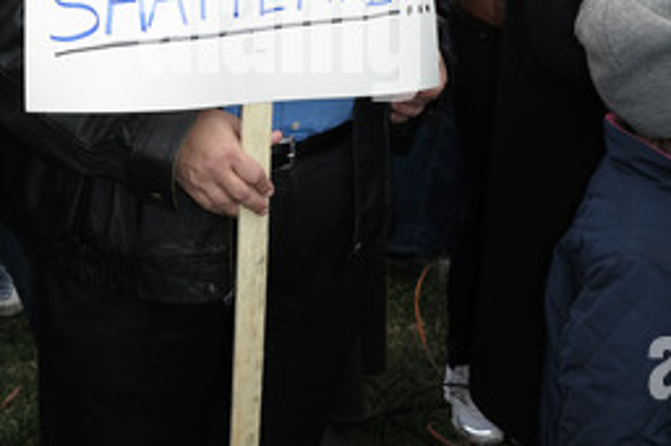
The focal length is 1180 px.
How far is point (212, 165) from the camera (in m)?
1.44
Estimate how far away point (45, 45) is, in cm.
129.9
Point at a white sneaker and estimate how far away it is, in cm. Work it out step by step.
Pixel: (468, 408)
Edges: (447, 366), (486, 444)
Apparent span = sqrt((486 - 447)^2 + (444 - 366)^2) = 87 px
Actual span: about 20.2 cm
Distance = focal length * actual span / apparent span = 1180 * 20.2 / 87 = 274.0 cm
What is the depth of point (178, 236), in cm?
162.0
